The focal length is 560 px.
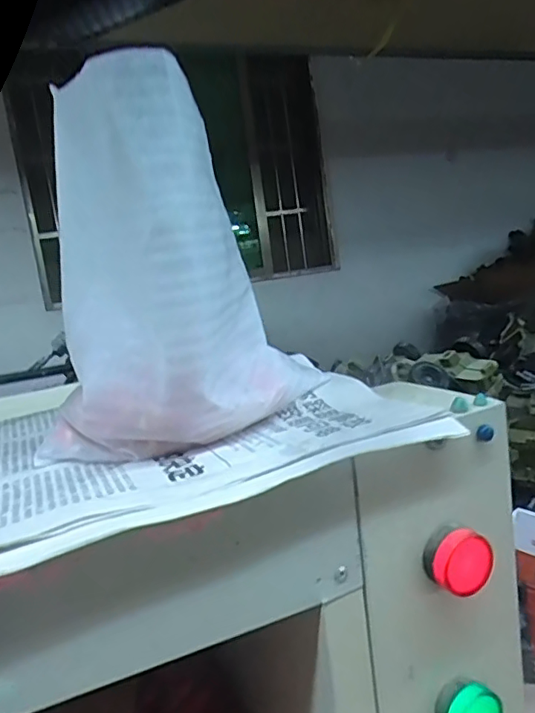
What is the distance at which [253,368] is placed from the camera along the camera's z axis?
0.281m

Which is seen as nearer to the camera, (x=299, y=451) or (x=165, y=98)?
(x=165, y=98)

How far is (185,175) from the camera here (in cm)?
21.8

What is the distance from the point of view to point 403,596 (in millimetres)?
250

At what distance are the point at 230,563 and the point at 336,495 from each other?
1.95 inches

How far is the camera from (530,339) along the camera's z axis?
0.937 meters

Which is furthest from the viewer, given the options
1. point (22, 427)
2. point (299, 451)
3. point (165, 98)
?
point (22, 427)

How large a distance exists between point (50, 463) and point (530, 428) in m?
0.559

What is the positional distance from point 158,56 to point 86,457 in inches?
6.59

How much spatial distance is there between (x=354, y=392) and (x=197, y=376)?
0.108 meters

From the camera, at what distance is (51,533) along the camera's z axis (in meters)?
0.184

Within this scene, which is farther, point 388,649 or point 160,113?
point 388,649

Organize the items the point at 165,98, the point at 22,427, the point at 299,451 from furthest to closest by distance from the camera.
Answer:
the point at 22,427
the point at 299,451
the point at 165,98

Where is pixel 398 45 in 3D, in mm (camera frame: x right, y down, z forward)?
(212, -502, 899)

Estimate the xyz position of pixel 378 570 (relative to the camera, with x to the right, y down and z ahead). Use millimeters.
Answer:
(48, 93, 241)

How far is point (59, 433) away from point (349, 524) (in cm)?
13.8

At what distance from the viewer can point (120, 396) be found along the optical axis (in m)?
0.232

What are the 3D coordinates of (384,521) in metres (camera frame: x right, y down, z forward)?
(0.050, 0.071, 0.240)

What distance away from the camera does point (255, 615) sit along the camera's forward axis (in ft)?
0.722

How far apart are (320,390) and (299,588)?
0.366 ft

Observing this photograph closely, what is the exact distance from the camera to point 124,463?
0.247 m

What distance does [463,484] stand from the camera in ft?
0.837
